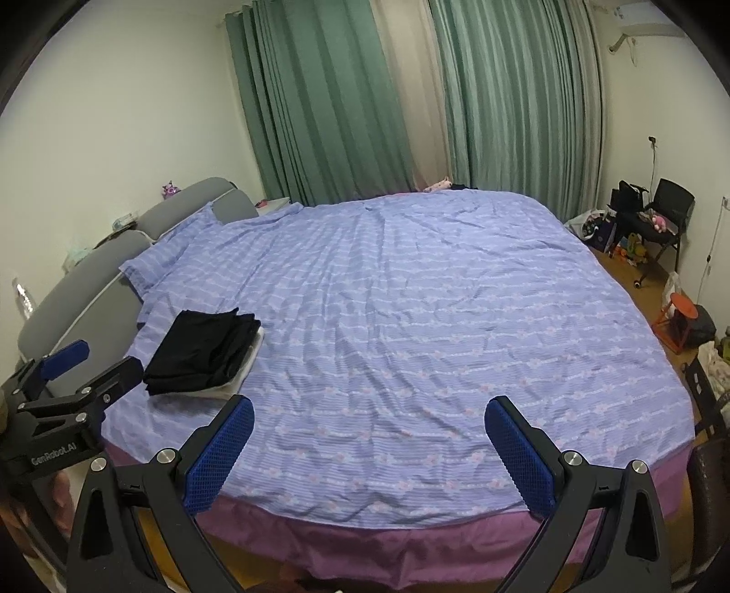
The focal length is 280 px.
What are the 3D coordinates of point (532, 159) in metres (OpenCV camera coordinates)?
(1.455, -1.381, 1.939)

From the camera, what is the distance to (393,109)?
190.4 centimetres

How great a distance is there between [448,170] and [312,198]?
4.283 feet

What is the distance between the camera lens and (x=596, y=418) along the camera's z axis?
412 millimetres

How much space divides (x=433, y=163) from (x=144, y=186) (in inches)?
89.66

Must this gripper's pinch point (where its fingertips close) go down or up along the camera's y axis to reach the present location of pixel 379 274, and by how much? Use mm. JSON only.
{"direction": "up", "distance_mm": 164}

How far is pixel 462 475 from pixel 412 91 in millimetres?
2522

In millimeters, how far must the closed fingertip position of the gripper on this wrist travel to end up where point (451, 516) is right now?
417

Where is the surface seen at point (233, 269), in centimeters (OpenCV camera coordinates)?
(-57.8, -18.5, 108.2)

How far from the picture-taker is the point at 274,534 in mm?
427

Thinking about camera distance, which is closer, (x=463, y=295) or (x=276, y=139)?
(x=463, y=295)

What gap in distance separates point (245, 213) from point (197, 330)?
139.8 cm

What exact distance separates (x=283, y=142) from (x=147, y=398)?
2.383 meters

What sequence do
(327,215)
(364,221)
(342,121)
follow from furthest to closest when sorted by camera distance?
1. (342,121)
2. (327,215)
3. (364,221)

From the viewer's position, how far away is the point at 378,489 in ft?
1.401

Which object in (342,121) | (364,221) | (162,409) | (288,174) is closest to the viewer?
(162,409)

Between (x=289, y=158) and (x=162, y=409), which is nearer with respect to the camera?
(x=162, y=409)

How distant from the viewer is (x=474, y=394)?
1.749 ft

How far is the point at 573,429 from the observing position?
414mm

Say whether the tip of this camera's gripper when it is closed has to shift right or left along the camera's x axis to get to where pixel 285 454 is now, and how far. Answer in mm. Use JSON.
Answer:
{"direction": "left", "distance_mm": 174}

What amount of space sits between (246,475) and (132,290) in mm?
1058

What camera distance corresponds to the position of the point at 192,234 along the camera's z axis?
50.06 inches

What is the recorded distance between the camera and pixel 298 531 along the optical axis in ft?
1.380

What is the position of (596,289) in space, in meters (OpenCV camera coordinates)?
(0.754, -0.079, 0.716)

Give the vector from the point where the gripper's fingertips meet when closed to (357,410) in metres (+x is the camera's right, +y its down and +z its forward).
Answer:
(-0.028, 0.164, 0.432)

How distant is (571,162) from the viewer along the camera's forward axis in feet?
6.026

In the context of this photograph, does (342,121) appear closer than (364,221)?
No
